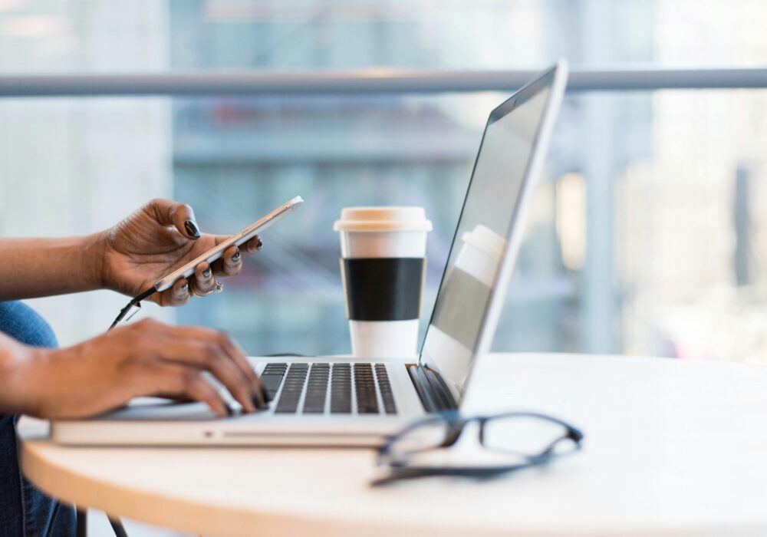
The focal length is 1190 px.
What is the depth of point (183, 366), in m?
0.732
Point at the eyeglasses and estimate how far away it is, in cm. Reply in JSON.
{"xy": [480, 455], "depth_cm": 71.4}
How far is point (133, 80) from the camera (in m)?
1.311
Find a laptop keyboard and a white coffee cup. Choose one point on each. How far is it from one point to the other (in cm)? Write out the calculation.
Laptop keyboard: pixel (330, 389), depth ≈ 81.6 cm
White coffee cup: pixel (383, 278), depth ≈ 110.0 cm
Difference across the image ≈ 8.3 cm
Depth difference = 110.0 - 81.6 = 28.4 cm
Straight-line distance = √(difference across the image² + depth difference²) = √(8.3² + 28.4²) = 29.6 cm
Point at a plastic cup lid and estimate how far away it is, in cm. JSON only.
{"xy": [383, 219], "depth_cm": 109.5}
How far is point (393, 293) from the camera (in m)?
1.102
